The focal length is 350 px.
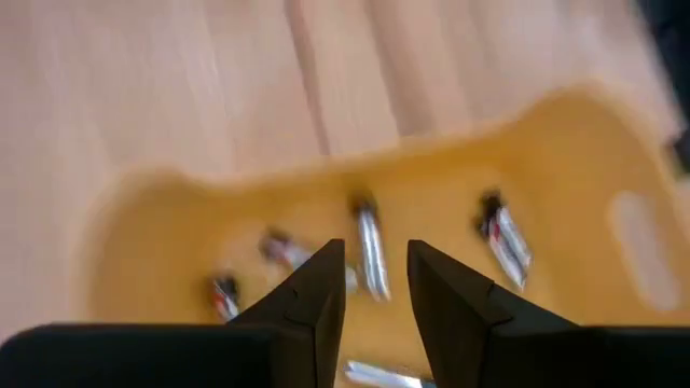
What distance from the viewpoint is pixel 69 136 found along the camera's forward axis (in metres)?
0.18

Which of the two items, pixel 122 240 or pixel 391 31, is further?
pixel 391 31

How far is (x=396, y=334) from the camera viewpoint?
7.15 inches

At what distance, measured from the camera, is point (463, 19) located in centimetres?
22.2

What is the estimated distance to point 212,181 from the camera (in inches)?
7.43

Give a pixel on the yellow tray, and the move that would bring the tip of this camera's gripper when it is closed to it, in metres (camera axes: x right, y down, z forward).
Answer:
(604, 128), offset (0.140, -0.059, 0.093)

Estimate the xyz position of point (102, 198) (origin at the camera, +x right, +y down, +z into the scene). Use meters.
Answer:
(-0.128, 0.001, 0.181)

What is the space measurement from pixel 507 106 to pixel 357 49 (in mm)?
99

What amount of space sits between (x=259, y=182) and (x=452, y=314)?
140mm

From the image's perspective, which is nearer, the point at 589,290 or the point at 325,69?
the point at 589,290

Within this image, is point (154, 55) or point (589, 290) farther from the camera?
point (154, 55)

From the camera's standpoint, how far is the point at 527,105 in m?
0.22

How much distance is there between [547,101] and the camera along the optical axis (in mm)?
215

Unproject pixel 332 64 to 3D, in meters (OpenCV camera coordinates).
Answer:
(-0.009, -0.080, 0.208)

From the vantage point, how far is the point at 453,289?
0.242 ft

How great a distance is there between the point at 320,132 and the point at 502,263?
0.13m

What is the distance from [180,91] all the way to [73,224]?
0.293 ft

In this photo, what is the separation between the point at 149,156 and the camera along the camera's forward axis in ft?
0.62
